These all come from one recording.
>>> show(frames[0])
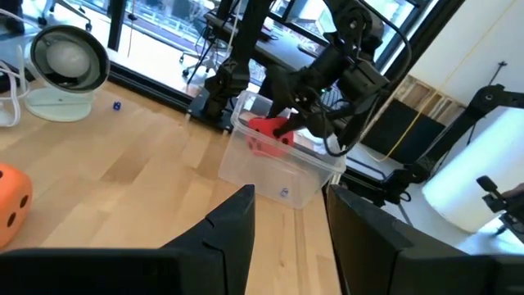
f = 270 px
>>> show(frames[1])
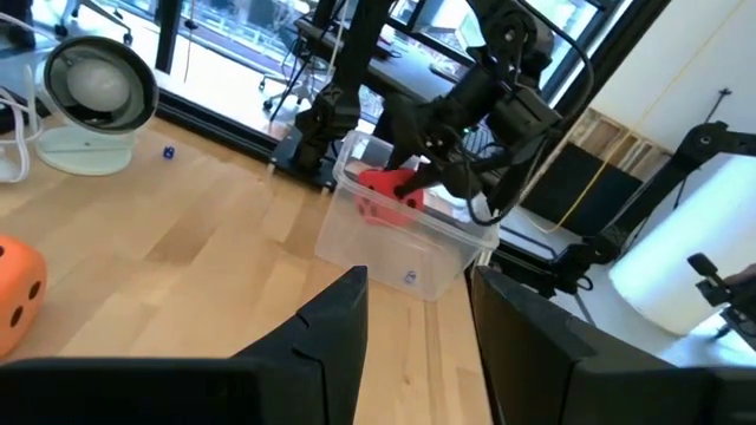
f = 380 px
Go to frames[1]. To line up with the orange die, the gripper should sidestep left.
